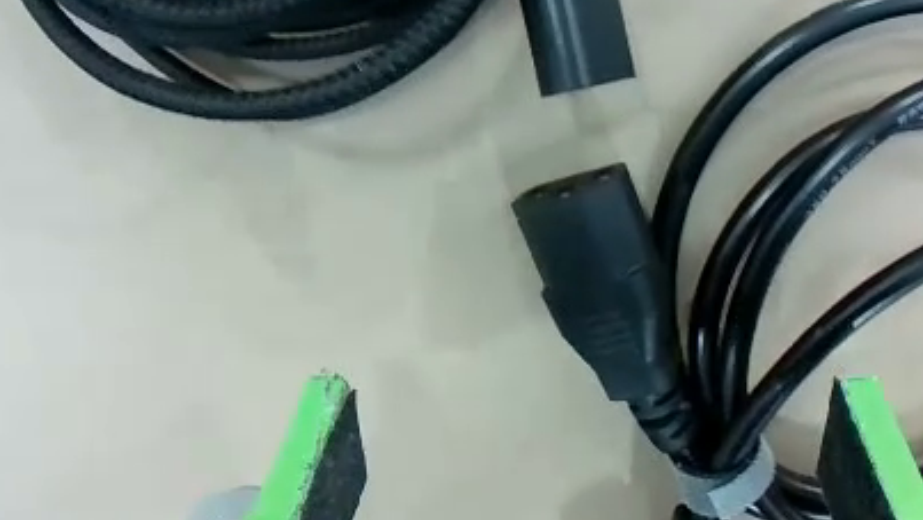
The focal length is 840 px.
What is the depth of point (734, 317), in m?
0.165
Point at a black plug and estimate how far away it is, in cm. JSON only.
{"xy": [598, 285], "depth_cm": 15.4}
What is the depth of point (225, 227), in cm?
16.3
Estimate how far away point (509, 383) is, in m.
0.178
